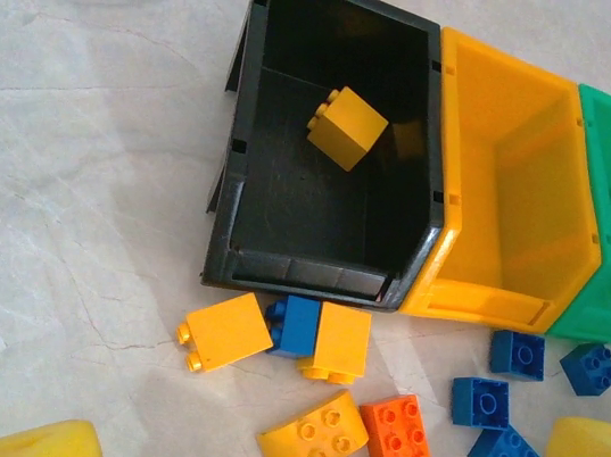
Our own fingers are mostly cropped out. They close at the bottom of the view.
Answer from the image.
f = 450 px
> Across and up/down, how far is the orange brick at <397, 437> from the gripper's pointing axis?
46 mm right, 130 mm down
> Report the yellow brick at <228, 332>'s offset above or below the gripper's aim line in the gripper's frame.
58 mm down
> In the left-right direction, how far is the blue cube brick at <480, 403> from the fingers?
106 mm right
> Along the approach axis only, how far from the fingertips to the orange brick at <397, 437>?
127 mm
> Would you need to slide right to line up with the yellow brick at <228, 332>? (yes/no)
no
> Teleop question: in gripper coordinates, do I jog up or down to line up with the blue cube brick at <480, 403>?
down
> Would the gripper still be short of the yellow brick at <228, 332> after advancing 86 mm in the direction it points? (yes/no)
yes
